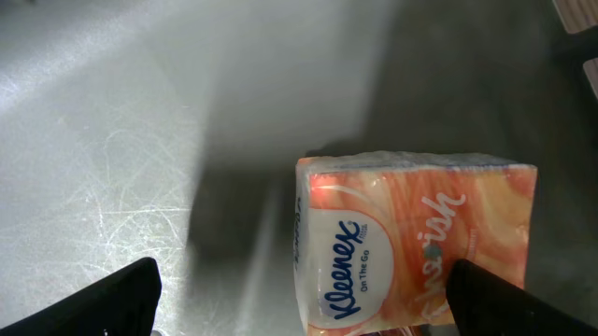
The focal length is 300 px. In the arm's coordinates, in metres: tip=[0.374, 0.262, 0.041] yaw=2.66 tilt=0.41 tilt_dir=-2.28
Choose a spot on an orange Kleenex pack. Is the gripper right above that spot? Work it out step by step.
Orange Kleenex pack: at (402, 213)
Spot straight below the gripper: (298, 275)
Gap right in the picture ≈ 0.029 m
Gap up in the picture ≈ 0.023 m
Picture right, in the arm's axes = (cos(yaw), sin(yaw)) = (cos(2.66), sin(2.66)) = (-0.886, 0.463)
Picture up, in the arm's axes = (-sin(yaw), cos(yaw)) = (-0.463, -0.886)
Move = gap right × picture right + gap up × picture up = 0.029 × (-0.886, 0.463) + 0.023 × (-0.463, -0.886) = (-0.036, -0.007) m
Target = tip + move = (0.374, 0.262) + (-0.036, -0.007) = (0.338, 0.255) m
Distance to move = √((-0.036)² + (-0.007)²) = 0.037 m
Lined up (within 0.02 m)? 0.037 ≥ 0.02, so no
